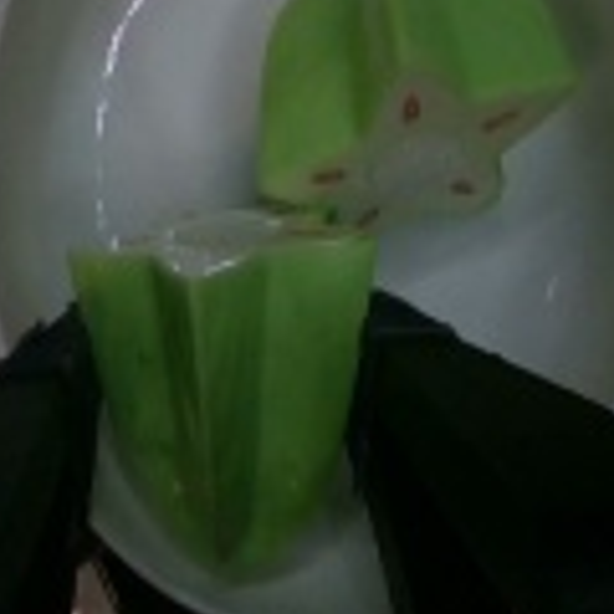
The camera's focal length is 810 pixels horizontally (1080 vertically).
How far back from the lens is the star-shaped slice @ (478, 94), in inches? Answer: That's 4.7 inches.
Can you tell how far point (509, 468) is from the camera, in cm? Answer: Depth: 8.9 centimetres.
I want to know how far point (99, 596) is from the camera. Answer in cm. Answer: I'd estimate 16.5 centimetres.
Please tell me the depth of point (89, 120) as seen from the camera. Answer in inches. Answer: Looks like 5.3 inches.
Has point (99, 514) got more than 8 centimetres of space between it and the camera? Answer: Yes
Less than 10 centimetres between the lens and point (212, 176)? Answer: No
